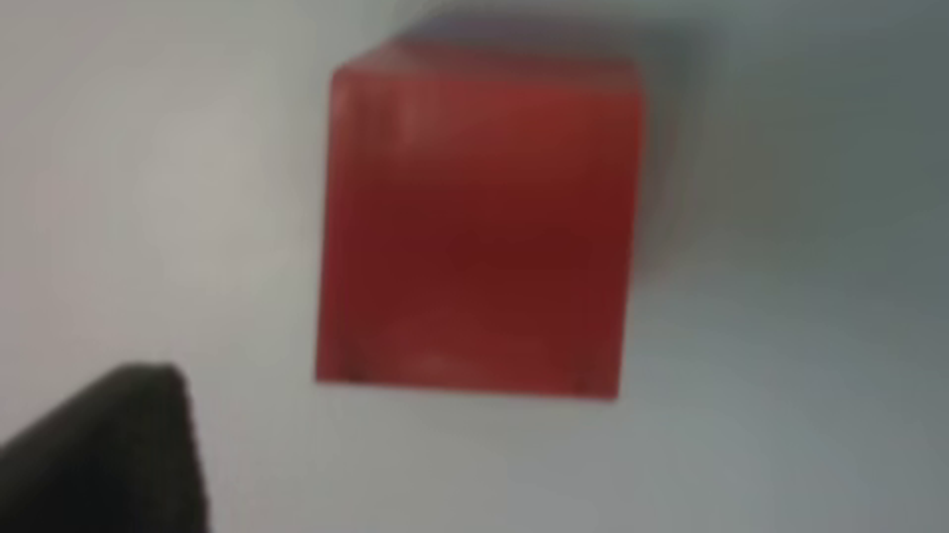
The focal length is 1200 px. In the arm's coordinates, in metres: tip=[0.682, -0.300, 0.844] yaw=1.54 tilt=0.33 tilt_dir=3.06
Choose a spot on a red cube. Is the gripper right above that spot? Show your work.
Red cube: at (482, 171)
Spot straight below the gripper: (643, 326)
Error right in the picture ≈ -0.021 m
Error up in the picture ≈ 0.020 m
Picture right, in the arm's axes = (cos(yaw), sin(yaw)) = (cos(1.54), sin(1.54)) = (0.031, 1.000)
Picture up, in the arm's axes = (-sin(yaw), cos(yaw)) = (-1.000, 0.031)
Move = error right · picture right + error up · picture up = -0.021 · (0.031, 1.000) + 0.020 · (-1.000, 0.031) = (-0.021, -0.020) m
New position = tip + move = (0.682, -0.300) + (-0.021, -0.020) = (0.661, -0.320) m
Distance to move = √((-0.021)² + (-0.020)²) = 0.029 m
Lined up (within 0.02 m)? 0.029 ≥ 0.02, so no
